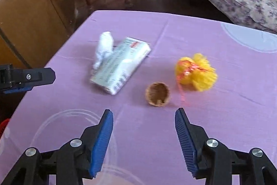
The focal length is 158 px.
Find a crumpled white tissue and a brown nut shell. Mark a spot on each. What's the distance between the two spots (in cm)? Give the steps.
Crumpled white tissue: at (104, 48), depth ≈ 24.0 cm
Brown nut shell: at (157, 93), depth ≈ 20.3 cm
Difference in the image plane ≈ 10.2 cm
Depth difference = 24.0 - 20.3 = 3.7 cm
Straight-line distance = √(difference in the image plane² + depth difference²) = √(10.2² + 3.7²) = 10.9 cm
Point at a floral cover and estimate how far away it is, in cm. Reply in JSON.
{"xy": [259, 3], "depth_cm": 54.9}
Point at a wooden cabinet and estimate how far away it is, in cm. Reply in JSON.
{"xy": [23, 11], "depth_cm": 57.2}
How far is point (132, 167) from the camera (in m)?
0.160
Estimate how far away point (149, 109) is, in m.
0.204
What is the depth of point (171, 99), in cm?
20.7
